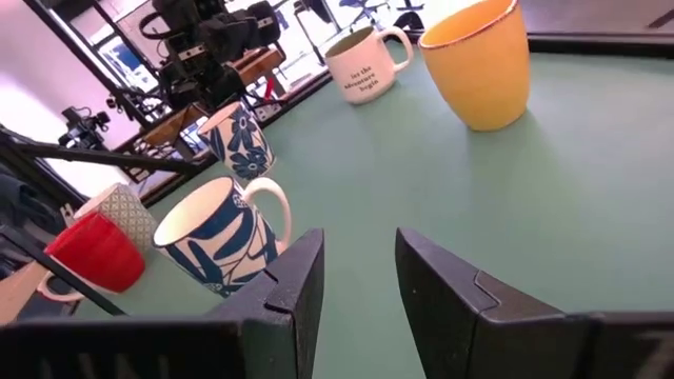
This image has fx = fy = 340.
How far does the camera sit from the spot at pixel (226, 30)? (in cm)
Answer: 51.4 centimeters, roughly.
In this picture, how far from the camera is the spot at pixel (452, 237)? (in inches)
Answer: About 9.6 inches.
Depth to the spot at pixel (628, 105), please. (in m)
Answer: The depth is 0.249 meters.
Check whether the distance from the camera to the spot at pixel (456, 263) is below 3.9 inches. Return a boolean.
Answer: true
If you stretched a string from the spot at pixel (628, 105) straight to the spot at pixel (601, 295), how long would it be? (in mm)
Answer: I'd say 161 millimeters.
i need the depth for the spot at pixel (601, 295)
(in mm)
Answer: Close to 172 millimeters.
